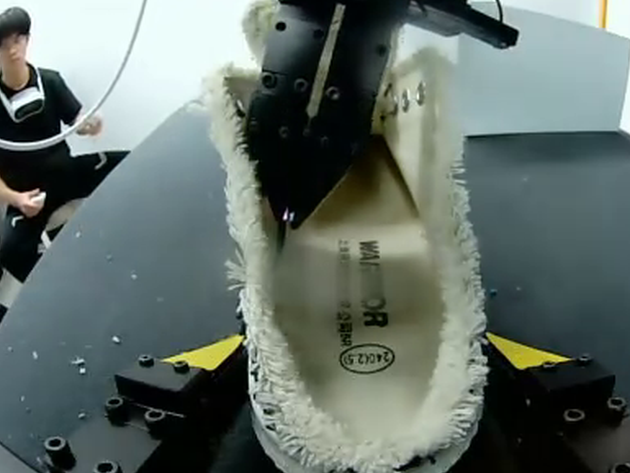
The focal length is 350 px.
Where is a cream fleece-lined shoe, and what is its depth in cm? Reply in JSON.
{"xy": [396, 372], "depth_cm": 10.1}
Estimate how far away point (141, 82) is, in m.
1.273
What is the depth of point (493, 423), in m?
0.100
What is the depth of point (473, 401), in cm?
7.5
